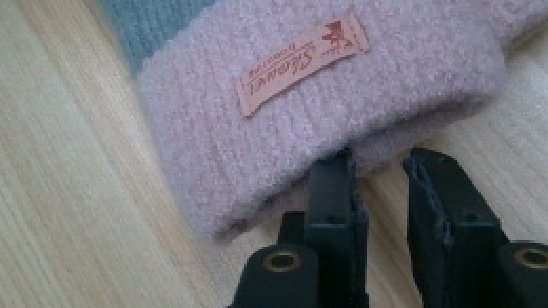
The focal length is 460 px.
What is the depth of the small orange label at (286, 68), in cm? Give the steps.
Physical size ≈ 3.4 cm
Endpoints: (239, 96), (361, 26)
Size in pixels = √((361 - 239)² + (96 - 26)²) = 141 px
Distance from the camera = focal length · physical size / size in pixels = 460 · 3.4 / 141 = 11.1 cm
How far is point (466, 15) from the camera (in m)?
0.108
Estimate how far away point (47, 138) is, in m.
0.144
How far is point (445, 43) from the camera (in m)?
0.104
